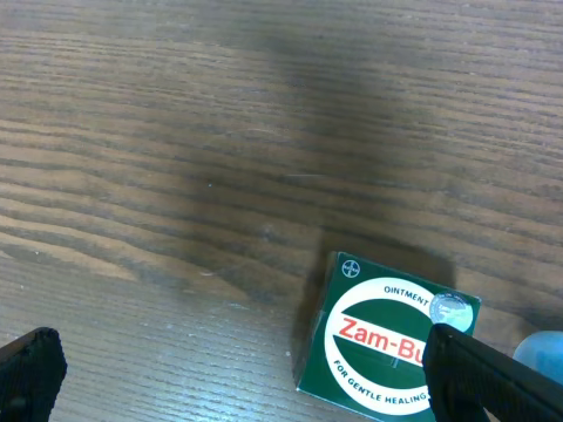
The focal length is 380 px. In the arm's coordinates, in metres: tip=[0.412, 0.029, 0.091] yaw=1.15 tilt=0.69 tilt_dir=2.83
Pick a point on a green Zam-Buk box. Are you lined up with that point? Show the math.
Green Zam-Buk box: at (384, 305)
Going straight down, the gripper lands at: (248, 324)
Gap right in the image ≈ 0.059 m
Gap up in the image ≈ 0.010 m
Image right, in the arm's axes = (cos(yaw), sin(yaw)) = (cos(1.15), sin(1.15)) = (0.408, 0.913)
Image up, in the arm's axes = (-sin(yaw), cos(yaw)) = (-0.913, 0.408)
Move = gap right × image right + gap up × image up = 0.059 × (0.408, 0.913) + 0.010 × (-0.913, 0.408) = (0.015, 0.058) m
Target = tip + move = (0.412, 0.029) + (0.015, 0.058) = (0.427, 0.087) m
Length of the move = √(0.015² + 0.058²) = 0.060 m
Lined up (within 0.02 m)? 0.060 ≥ 0.02, so no
